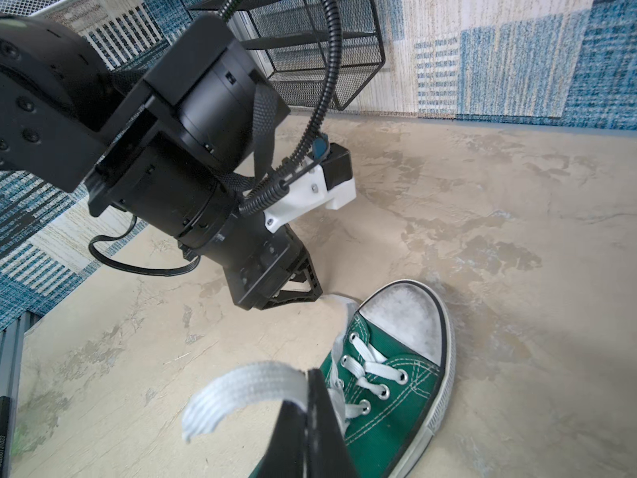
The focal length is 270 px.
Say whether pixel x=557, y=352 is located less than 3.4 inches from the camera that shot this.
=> No
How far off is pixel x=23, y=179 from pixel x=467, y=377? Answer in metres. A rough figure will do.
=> Approximately 0.75 metres
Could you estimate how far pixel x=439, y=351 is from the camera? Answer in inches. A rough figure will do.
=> Approximately 8 inches
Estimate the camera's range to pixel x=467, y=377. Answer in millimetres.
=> Approximately 218 millimetres
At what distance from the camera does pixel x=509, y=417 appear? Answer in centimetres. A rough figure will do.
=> Approximately 20 centimetres
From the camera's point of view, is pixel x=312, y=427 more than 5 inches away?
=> No
